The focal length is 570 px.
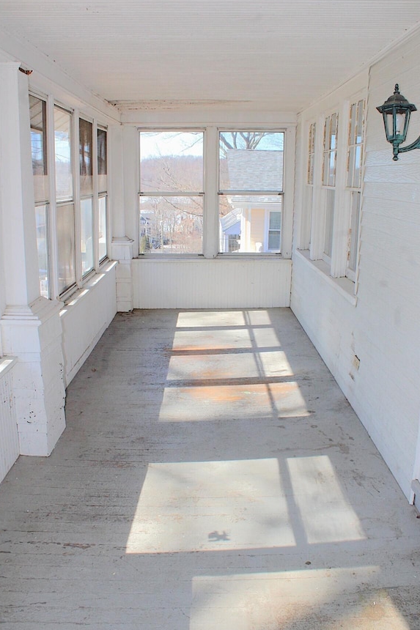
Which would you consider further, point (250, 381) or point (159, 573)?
point (250, 381)

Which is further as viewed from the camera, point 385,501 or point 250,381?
point 250,381

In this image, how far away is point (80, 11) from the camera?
303cm

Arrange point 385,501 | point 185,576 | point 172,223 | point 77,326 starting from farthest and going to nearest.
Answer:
point 172,223, point 77,326, point 385,501, point 185,576

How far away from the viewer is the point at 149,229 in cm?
812

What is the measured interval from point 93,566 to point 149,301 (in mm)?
5534

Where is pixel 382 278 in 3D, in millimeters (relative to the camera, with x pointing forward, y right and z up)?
(3934, 1197, 256)

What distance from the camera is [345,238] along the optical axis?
5371mm

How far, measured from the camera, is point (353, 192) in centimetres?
519

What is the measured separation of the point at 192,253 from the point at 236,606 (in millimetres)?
6089

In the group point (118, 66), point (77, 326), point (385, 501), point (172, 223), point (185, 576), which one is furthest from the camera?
point (172, 223)

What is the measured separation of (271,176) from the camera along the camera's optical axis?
316 inches

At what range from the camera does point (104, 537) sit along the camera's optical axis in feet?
10.0

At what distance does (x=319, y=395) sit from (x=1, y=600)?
10.1ft

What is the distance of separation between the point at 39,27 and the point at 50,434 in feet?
8.51

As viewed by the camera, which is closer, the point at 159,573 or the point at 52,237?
the point at 159,573

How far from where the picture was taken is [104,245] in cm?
753

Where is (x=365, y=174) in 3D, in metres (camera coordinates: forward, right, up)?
(4.37, 1.20, 1.08)

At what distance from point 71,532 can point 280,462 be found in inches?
56.6

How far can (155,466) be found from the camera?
12.5ft

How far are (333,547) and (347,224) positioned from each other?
3192 millimetres

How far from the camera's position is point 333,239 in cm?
556

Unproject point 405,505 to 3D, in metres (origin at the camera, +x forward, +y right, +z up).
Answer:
(3.34, 1.14, -1.11)
